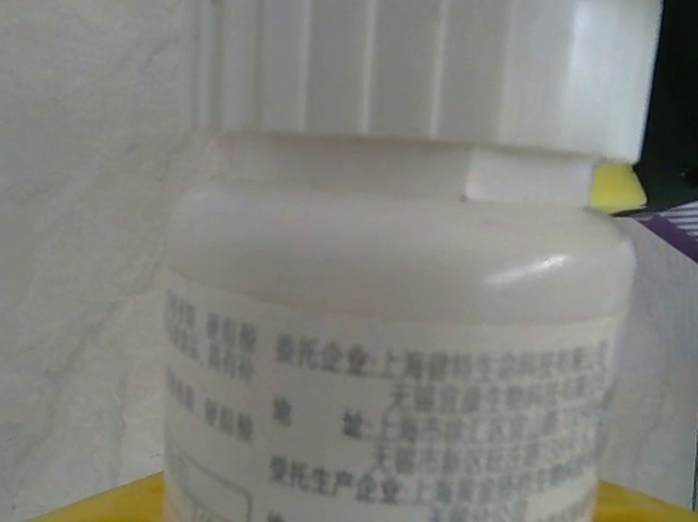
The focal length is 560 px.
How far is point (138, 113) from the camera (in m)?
0.399
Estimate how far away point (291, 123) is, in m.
0.050
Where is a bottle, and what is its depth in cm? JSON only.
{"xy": [396, 280], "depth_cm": 4.6}
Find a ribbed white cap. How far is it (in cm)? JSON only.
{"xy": [466, 39], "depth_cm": 4.6}
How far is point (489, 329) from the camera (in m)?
0.047
